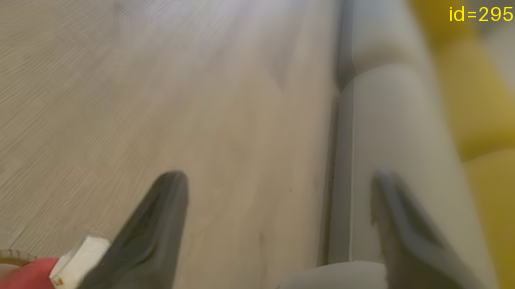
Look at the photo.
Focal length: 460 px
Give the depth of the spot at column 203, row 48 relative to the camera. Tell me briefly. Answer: Looks like 111.9cm.
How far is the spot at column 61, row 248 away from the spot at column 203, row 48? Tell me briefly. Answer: Approximately 64.2cm.
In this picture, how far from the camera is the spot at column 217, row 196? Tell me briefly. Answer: Close to 93.6cm.
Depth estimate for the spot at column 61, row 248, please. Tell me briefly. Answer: Roughly 60.8cm.
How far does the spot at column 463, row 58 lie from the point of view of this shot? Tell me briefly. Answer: About 258.2cm.
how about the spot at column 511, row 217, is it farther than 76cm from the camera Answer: yes
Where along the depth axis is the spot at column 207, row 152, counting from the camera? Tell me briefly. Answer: Roughly 96.7cm.
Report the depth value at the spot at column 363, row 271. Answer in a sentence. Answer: I'd say 72.7cm.
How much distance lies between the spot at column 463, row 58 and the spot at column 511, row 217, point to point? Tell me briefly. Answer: Around 126.7cm, point to point.
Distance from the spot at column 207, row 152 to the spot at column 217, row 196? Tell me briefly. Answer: ~9.6cm
